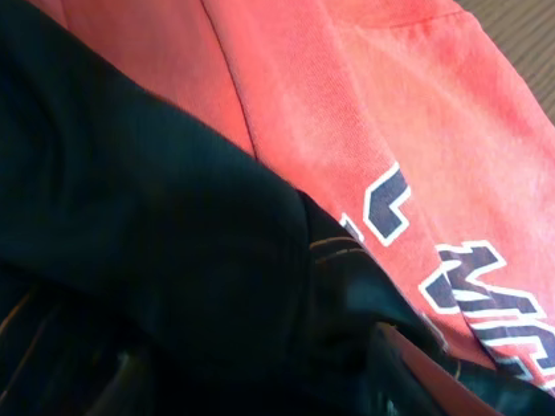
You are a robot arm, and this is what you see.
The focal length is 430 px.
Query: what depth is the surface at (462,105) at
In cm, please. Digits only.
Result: 15.2
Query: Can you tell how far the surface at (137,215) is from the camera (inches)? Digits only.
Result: 3.9
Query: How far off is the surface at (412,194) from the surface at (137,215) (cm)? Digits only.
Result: 8.6
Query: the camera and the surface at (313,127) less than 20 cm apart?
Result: Yes
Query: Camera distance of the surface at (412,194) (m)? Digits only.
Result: 0.139
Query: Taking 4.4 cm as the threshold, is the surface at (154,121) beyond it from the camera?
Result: Yes
